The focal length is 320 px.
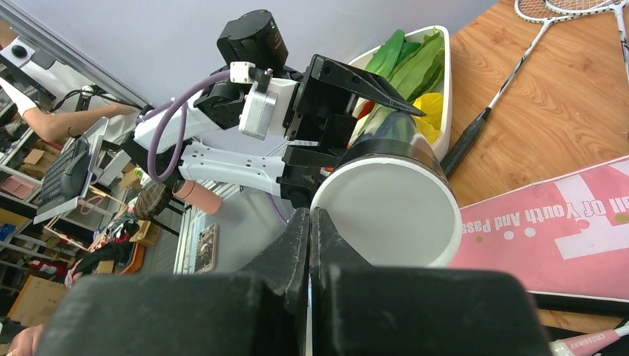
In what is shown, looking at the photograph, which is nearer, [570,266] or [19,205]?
[570,266]

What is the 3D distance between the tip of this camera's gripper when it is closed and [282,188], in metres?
0.448

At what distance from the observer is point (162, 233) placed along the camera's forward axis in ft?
9.396

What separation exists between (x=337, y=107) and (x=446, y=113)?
0.247 metres

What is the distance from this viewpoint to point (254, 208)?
2.836ft

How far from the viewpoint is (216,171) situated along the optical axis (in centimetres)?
59.4

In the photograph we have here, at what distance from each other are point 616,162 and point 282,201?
2.015 ft

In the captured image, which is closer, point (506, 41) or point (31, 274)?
point (506, 41)

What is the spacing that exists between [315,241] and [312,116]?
0.263 m

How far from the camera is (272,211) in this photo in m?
0.804

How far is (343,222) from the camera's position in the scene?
0.151 metres

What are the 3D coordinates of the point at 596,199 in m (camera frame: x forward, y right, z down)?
(0.370, 0.336, 0.027)

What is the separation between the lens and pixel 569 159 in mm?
448

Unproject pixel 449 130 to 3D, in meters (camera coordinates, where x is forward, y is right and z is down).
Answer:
(0.549, 0.240, -0.078)

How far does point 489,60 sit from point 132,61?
0.768 meters

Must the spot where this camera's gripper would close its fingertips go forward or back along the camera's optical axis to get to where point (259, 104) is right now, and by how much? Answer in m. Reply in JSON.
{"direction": "forward", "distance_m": 0.141}

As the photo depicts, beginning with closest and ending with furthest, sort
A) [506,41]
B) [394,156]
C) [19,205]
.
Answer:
[394,156], [506,41], [19,205]

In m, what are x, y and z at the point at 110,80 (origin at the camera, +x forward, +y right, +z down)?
(0.725, -0.461, -0.220)

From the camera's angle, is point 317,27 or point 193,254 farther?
point 193,254

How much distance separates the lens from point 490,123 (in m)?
0.557

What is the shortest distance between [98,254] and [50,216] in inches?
103.20

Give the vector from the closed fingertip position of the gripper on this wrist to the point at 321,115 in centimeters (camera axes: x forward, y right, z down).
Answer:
(20.4, 1.7, -8.5)

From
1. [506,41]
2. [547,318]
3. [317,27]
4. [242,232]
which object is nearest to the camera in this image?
[547,318]

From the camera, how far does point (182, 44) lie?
2.321ft

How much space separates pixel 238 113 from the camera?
0.419 m

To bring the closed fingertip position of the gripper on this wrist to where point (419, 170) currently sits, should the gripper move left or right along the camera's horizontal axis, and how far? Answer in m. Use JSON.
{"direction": "right", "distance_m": 0.052}

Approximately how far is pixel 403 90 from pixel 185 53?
1.612ft
